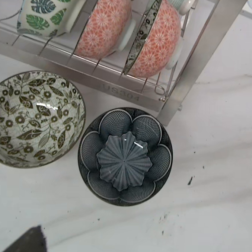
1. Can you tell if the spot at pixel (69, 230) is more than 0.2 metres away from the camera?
yes
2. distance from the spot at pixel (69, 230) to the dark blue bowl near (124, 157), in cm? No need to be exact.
11 centimetres
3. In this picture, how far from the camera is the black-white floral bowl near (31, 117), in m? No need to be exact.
0.37 metres
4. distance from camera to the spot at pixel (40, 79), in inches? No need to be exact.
14 inches
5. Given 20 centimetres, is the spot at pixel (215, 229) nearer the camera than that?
no
